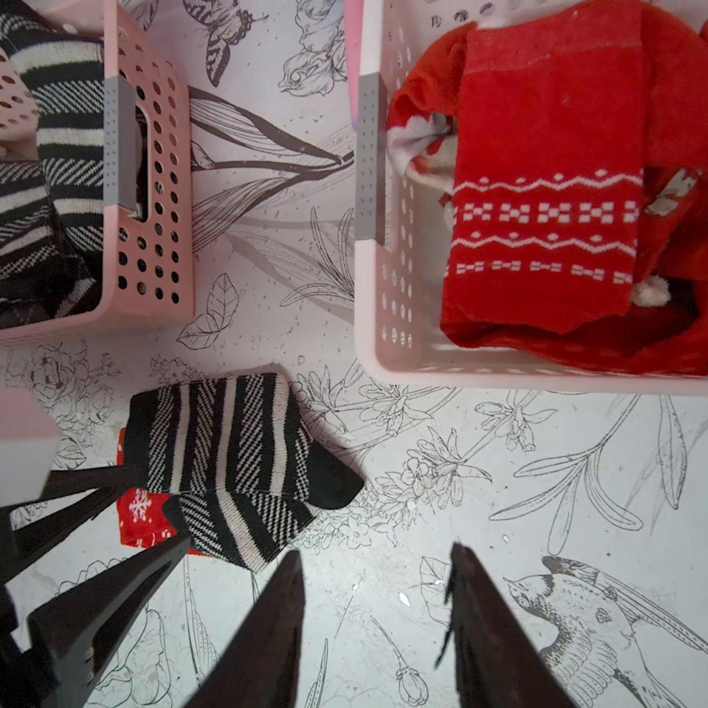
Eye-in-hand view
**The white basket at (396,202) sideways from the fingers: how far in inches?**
0.4 right

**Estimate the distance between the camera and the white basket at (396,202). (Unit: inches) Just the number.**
8.7

